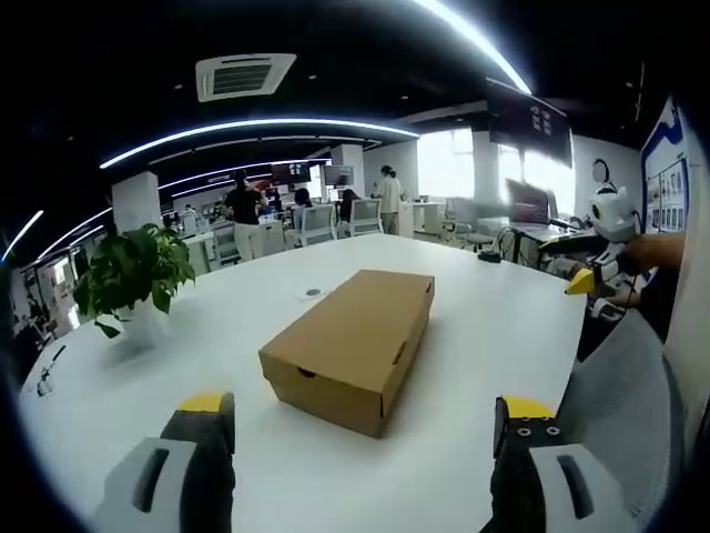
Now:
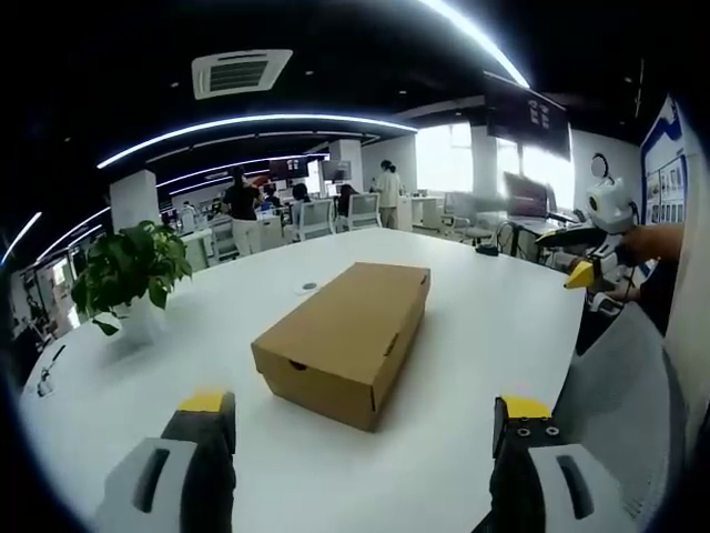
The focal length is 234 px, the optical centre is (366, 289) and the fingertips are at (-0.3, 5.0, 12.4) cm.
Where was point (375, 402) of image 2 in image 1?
[383, 410]
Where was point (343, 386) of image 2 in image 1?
[351, 394]
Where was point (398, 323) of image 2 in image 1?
[406, 332]
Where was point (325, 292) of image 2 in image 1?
[331, 299]
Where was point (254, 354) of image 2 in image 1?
[262, 361]
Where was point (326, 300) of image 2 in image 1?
[332, 307]
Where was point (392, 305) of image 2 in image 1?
[398, 313]
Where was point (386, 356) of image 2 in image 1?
[394, 365]
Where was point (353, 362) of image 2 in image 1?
[361, 370]
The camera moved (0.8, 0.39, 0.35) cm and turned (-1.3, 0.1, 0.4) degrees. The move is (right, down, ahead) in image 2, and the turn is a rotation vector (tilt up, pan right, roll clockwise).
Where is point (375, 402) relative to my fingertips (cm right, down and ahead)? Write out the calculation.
Same point in image 1: (383, 410)
Lens distortion: small
With the camera's turn undone = (383, 410) rotated by (1.3, -0.1, -0.4) degrees = (383, 403)
Disparity in x = 383 - 375 = 8 px, too small to triangulate
Depth: about 20.5 cm
Right of the camera: about 0.9 cm
Down from the camera: about 10.7 cm
Offset = (right, down, depth) - fingertips = (0.9, 10.7, 20.5) - (-0.3, 5.0, 12.4) = (1.2, 5.7, 8.1) cm
If I closed now, would that point be between the fingertips? no
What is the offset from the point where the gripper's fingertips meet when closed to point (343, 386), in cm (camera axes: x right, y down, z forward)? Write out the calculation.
Same point in image 1: (351, 394)
Lens distortion: small
With the camera's turn undone = (351, 394) rotated by (1.3, -0.1, -0.4) degrees = (351, 388)
Disparity in x = 351 - 343 = 8 px, too small to triangulate
Depth: about 20.6 cm
Right of the camera: about -2.2 cm
Down from the camera: about 9.1 cm
Offset = (right, down, depth) - fingertips = (-2.2, 9.1, 20.6) - (-0.3, 5.0, 12.4) = (-1.9, 4.1, 8.2) cm
If I closed now, would that point be between the fingertips? no
